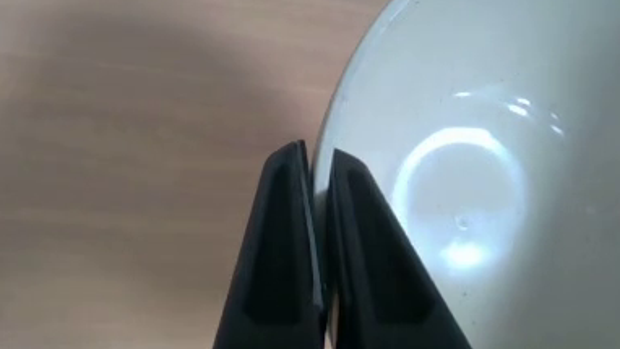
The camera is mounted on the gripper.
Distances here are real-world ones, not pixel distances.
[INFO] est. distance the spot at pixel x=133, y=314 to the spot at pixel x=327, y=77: 6.8 inches
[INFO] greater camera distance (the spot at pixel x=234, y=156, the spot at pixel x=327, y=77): The spot at pixel x=327, y=77
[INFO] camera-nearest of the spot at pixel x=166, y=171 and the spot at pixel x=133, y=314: The spot at pixel x=133, y=314
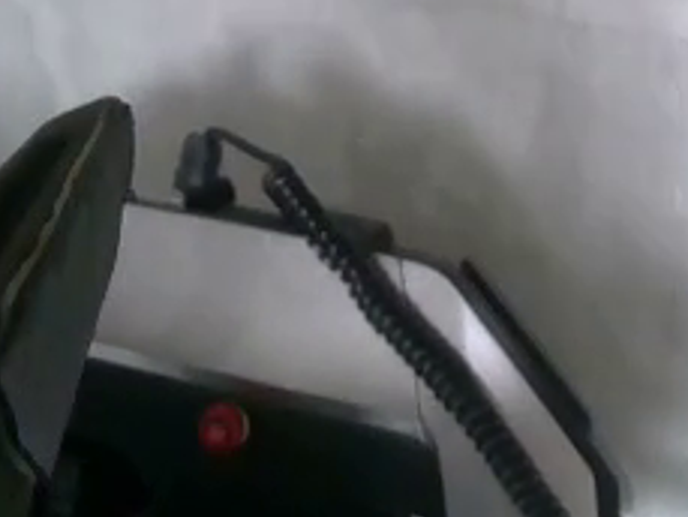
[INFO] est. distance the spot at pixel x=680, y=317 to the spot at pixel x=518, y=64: 9.2 inches
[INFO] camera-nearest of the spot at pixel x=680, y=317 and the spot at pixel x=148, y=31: The spot at pixel x=680, y=317
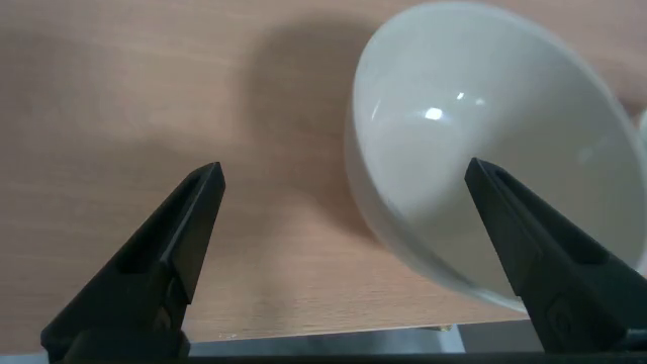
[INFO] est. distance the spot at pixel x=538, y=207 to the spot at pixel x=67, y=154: 6.8 inches
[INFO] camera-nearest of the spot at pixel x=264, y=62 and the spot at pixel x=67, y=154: The spot at pixel x=67, y=154
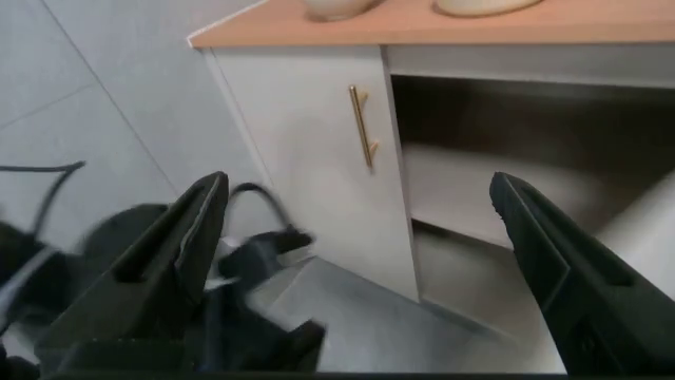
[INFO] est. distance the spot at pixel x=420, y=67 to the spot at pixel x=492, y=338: 28.1 inches
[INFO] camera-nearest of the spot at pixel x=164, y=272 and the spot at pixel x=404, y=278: The spot at pixel x=164, y=272
